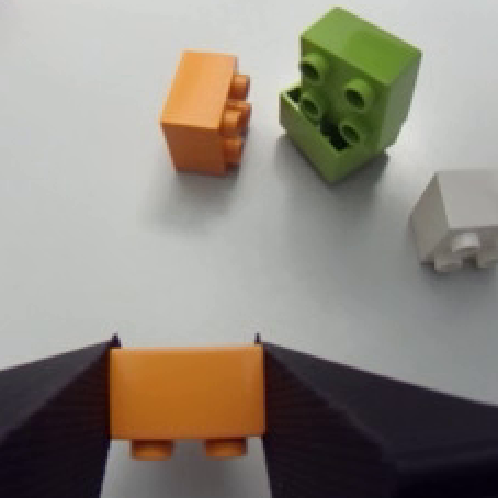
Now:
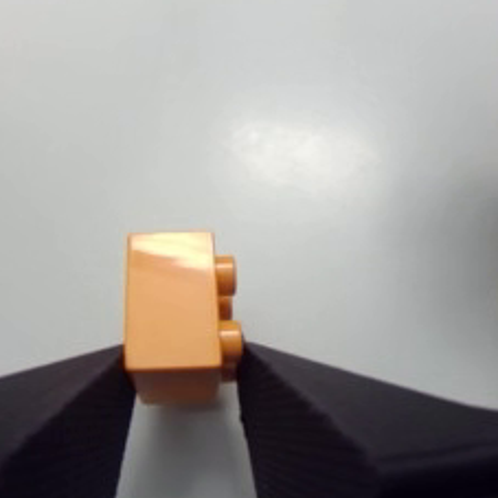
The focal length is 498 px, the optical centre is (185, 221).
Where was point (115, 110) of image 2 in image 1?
[133, 24]
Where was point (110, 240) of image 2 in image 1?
[104, 118]
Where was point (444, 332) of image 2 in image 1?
[348, 236]
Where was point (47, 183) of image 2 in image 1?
[68, 71]
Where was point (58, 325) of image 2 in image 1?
[50, 174]
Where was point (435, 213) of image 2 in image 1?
hidden
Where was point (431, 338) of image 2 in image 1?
[335, 239]
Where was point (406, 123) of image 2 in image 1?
hidden
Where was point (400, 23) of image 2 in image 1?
out of view
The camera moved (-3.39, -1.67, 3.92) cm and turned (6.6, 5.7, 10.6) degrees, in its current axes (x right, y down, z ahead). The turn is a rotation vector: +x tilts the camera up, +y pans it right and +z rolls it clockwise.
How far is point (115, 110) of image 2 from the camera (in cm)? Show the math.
Match in image 1: (133, 24)
Lens distortion: too large to triangulate
Estimated depth ≈ 18.3 cm
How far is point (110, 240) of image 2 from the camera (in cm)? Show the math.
Match in image 1: (104, 118)
Lens distortion: small
Without the rotation = (104, 118) rotated by (-6.6, -5.7, -10.6) degrees = (41, 196)
Disparity in x = 41 − 110 = -69 px
Pixels from centre = 41 − 185 = -144 px
Depth = (focal length × move right − pixels from centre × move ahead) ÷ disparity = (498 × (-3.39) − (-144) × 3.92) ÷ (-69) = (-1688.22 − (-564.48)) ÷ (-69) = -1123.74 ÷ (-69) = 16.3 cm
